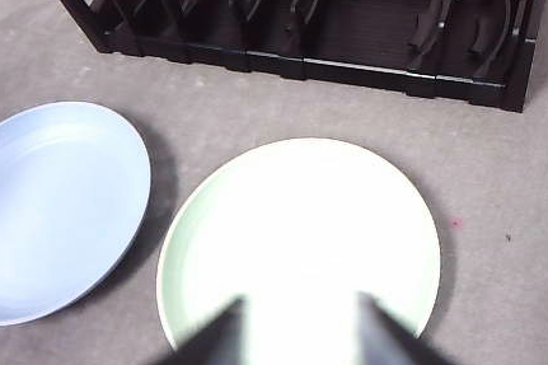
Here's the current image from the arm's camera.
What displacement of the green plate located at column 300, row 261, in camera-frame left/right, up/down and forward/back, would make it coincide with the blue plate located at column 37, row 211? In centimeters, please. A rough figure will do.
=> 22 centimetres to the left, 4 centimetres up, 6 centimetres forward
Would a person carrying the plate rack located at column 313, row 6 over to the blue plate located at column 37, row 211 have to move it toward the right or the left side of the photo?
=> left
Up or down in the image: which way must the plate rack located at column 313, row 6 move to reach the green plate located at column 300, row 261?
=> down
